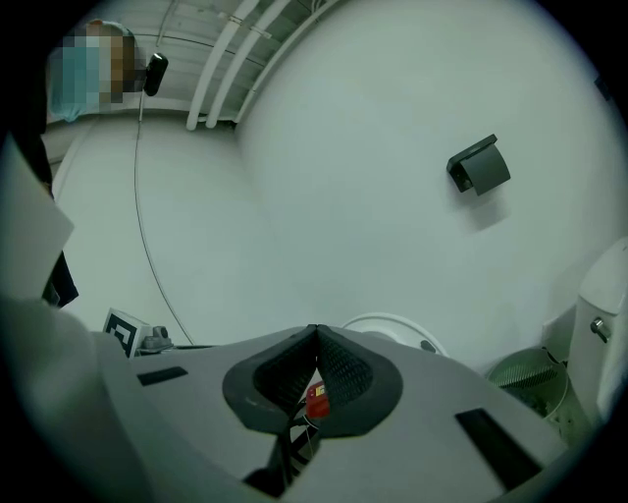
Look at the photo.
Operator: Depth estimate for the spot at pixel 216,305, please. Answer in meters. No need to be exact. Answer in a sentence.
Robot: The z-distance from the camera to the spot at pixel 216,305 is 0.67 m.
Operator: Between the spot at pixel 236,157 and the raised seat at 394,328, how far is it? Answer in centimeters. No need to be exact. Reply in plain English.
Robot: Straight-line distance, the raised seat at 394,328 to the spot at pixel 236,157: 164 cm.
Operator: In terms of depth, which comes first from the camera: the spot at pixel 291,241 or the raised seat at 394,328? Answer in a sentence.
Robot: Checking the spot at pixel 291,241 against the raised seat at 394,328, the one with less depth is the raised seat at 394,328.
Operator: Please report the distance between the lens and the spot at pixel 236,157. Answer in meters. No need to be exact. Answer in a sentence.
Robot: The spot at pixel 236,157 has a depth from the camera of 1.15 m.
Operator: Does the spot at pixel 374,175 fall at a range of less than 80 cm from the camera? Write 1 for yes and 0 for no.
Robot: 1
